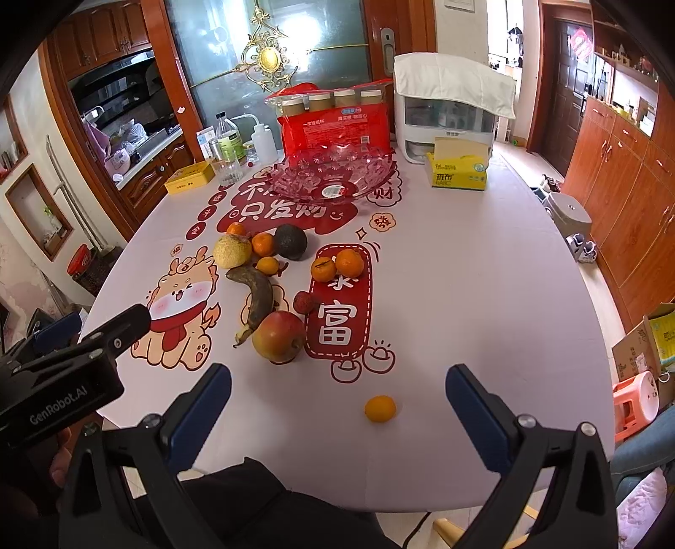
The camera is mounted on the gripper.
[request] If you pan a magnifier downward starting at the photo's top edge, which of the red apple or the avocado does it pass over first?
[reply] the avocado
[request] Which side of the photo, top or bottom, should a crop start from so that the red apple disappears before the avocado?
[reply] bottom
